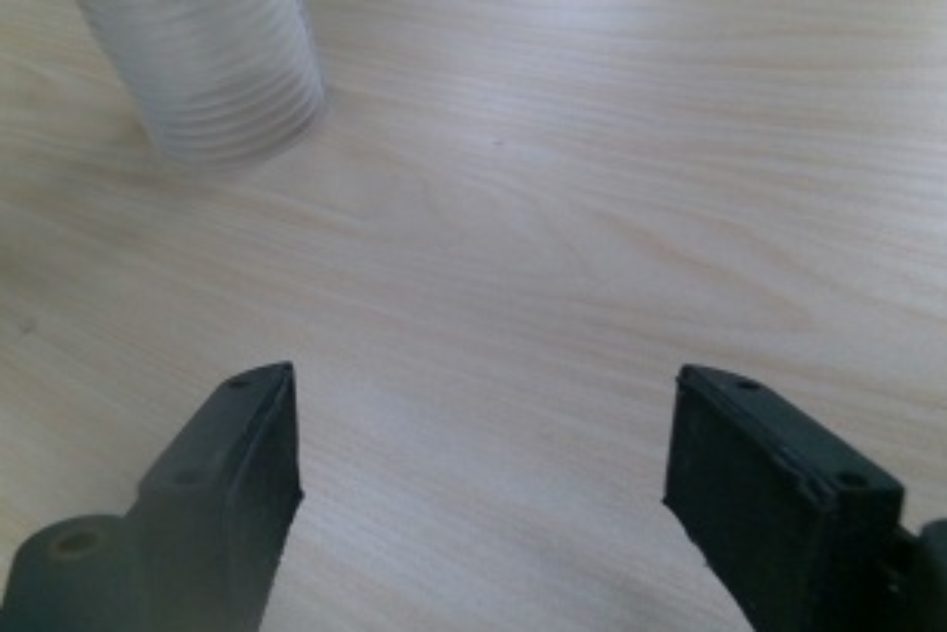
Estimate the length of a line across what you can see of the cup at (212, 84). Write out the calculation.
Physical size: about 6.6 cm
Edges: (128, 84), (322, 84)
Apparent size = 322 - 128 = 194 px
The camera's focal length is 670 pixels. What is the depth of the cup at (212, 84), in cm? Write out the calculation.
Distance = focal length * physical size / apparent size = 670 * 6.6 / 194 = 22.8 cm
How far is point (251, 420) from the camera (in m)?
0.081
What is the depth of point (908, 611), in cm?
6.6
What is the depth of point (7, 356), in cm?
20.2
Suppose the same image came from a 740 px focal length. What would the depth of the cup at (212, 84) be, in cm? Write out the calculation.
Distance = focal length * physical size / apparent size = 740 * 6.6 / 194 = 25.2 cm
